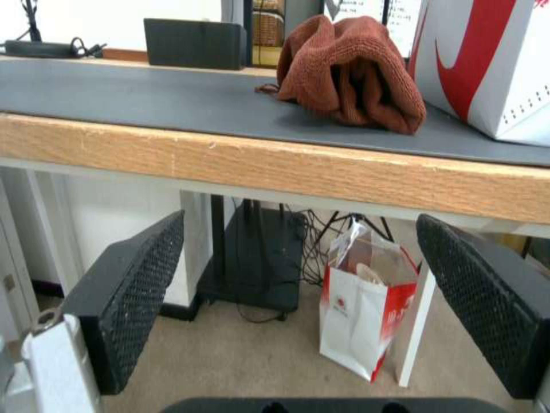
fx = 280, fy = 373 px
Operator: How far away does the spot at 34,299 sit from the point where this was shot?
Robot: 104.5 cm.
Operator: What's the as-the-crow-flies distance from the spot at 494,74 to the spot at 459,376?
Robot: 104.7 cm.
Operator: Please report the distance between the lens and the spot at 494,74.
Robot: 19.9 cm.
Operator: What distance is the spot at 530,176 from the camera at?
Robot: 15.1 cm.
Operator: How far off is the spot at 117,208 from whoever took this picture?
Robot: 97.5 cm.
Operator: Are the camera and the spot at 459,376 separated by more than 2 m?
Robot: No.
